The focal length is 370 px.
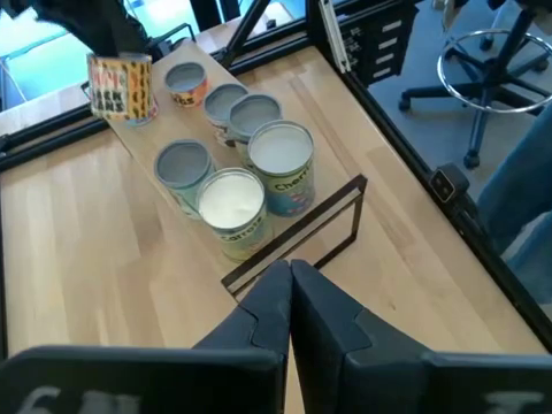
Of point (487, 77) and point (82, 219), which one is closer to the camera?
point (82, 219)

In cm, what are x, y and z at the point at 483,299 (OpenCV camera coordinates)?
(28.9, 13.0, 53.4)

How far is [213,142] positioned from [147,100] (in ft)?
0.458

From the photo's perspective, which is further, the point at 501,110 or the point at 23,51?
the point at 23,51

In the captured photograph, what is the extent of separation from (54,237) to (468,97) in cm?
166.5

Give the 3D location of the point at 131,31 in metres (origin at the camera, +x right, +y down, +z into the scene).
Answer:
(-0.157, -0.190, 0.393)

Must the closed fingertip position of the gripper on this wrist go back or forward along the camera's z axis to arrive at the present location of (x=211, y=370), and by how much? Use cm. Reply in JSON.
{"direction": "back", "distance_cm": 7.5}

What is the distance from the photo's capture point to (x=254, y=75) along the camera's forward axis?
2.604ft

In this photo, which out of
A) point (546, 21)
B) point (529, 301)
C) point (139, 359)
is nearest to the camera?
point (139, 359)

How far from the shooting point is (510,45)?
148.0cm

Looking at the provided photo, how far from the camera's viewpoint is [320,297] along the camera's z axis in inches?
3.13

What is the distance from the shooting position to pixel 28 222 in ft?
2.189

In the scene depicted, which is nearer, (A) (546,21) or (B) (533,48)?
(A) (546,21)

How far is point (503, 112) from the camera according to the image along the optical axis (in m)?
1.501

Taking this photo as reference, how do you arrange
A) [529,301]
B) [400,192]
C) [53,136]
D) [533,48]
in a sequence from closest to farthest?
[529,301], [400,192], [53,136], [533,48]

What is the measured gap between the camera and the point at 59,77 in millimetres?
2043

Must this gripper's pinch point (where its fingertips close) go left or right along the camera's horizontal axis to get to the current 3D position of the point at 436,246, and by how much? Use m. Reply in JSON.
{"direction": "right", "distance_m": 0.238}

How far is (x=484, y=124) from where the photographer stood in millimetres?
1553

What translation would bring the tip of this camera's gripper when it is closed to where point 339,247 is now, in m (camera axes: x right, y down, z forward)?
(0.094, 0.043, 0.470)

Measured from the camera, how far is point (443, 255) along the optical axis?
569mm

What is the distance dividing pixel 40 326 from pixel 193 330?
257 millimetres

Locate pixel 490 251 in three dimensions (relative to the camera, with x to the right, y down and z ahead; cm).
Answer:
(31.2, 6.5, 56.0)

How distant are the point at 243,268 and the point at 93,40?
28.3cm

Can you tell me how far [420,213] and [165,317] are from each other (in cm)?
43.3

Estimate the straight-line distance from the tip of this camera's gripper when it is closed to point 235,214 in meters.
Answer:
0.255

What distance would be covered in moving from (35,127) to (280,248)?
25.76 inches

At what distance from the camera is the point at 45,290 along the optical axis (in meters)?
0.598
